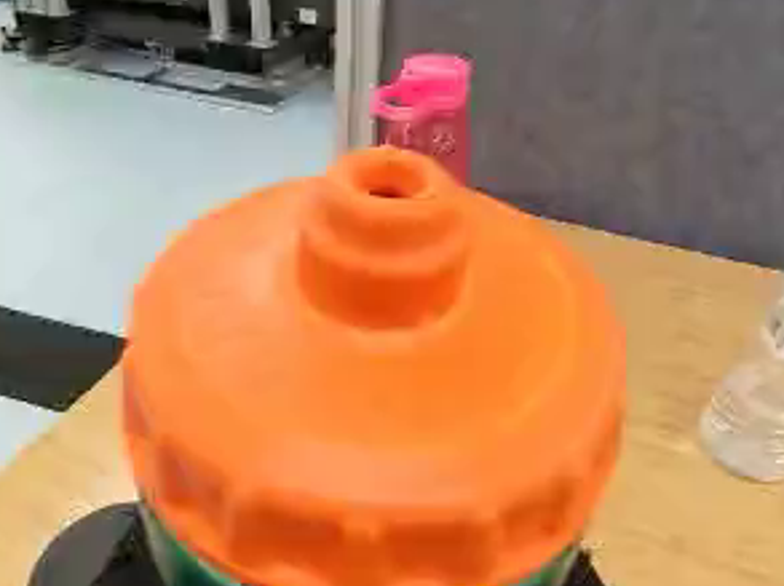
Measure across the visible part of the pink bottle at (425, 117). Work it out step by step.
Real span ≈ 6.9 cm
Endpoints: (375, 117), (466, 117)
Apparent span = 466 - 375 = 91 px
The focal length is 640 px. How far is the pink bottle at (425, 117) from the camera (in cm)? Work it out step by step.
Depth = focal length * real span / apparent span = 640 * 6.9 / 91 = 48.5 cm
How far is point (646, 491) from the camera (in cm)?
39.4
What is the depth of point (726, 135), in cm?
55.9
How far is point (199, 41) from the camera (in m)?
2.691
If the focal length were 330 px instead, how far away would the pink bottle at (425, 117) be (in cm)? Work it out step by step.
Depth = focal length * real span / apparent span = 330 * 6.9 / 91 = 25.0 cm
